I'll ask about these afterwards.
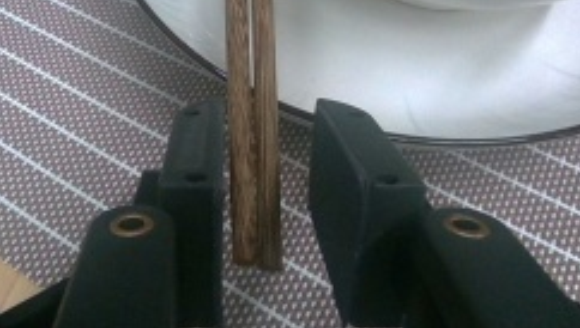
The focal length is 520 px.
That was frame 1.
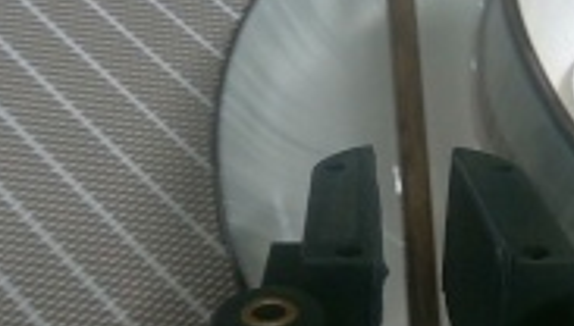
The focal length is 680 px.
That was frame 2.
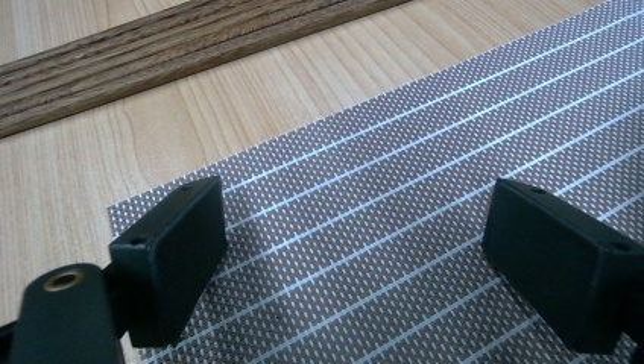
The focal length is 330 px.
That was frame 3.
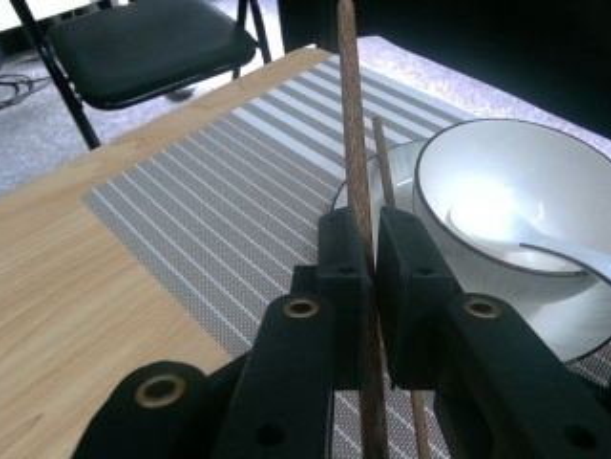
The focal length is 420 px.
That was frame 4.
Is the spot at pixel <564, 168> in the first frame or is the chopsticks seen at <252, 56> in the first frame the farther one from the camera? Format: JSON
{"answer": "spot at pixel <564, 168> in the first frame"}
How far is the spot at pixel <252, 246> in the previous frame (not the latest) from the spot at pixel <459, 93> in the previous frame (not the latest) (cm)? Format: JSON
{"answer_cm": 9.7}
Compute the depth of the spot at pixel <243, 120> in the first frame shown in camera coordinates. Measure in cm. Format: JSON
{"answer_cm": 10.1}
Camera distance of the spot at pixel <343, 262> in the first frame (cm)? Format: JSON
{"answer_cm": 8.7}
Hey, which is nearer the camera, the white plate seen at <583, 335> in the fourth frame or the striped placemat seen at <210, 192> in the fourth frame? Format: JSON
{"answer": "white plate"}
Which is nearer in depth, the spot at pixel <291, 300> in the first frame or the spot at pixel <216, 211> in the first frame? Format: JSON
{"answer": "spot at pixel <216, 211> in the first frame"}
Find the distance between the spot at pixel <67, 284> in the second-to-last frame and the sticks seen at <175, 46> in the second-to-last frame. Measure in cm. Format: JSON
{"answer_cm": 11.3}
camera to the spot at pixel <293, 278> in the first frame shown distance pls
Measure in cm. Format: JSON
{"answer_cm": 13.3}
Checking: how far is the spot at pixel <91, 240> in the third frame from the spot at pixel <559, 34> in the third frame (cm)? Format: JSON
{"answer_cm": 20.2}
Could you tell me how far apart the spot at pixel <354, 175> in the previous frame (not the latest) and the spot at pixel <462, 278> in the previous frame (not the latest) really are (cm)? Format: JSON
{"answer_cm": 4.6}
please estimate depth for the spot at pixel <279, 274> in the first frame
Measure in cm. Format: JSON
{"answer_cm": 13.3}
